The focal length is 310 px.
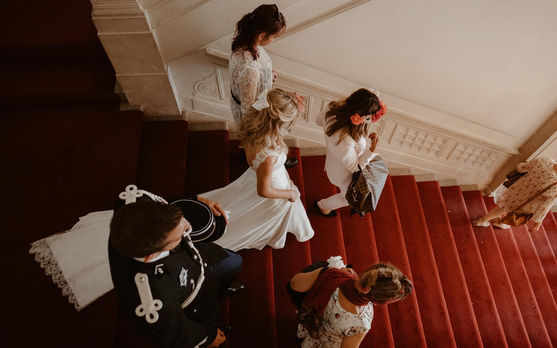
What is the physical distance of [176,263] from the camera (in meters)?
1.52

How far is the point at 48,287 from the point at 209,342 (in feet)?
4.54

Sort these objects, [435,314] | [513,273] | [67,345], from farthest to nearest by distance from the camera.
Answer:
[513,273] > [435,314] > [67,345]

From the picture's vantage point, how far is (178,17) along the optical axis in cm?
263

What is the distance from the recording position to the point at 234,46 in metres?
2.51

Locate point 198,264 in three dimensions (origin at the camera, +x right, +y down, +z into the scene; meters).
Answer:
(-0.44, 0.51, 1.72)

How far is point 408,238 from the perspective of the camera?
12.3ft

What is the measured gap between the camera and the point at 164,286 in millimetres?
1436

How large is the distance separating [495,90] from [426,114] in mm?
743

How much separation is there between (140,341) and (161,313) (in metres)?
1.20

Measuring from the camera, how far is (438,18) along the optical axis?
2.91m

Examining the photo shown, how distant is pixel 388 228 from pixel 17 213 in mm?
3612

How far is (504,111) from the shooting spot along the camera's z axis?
148 inches

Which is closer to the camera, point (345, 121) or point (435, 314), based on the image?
point (345, 121)

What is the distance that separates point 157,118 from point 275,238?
1850 mm

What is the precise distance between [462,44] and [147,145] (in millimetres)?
3349

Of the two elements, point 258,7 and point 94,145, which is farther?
point 94,145

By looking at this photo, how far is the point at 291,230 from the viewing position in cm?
292

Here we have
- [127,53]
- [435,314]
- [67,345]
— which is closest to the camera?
[67,345]

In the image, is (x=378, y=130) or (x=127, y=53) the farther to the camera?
(x=378, y=130)

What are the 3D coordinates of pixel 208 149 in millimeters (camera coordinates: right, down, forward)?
(-764, -267, 3398)

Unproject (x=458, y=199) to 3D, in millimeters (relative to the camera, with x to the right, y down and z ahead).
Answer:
(2562, 359, 4426)

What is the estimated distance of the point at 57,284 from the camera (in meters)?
2.24
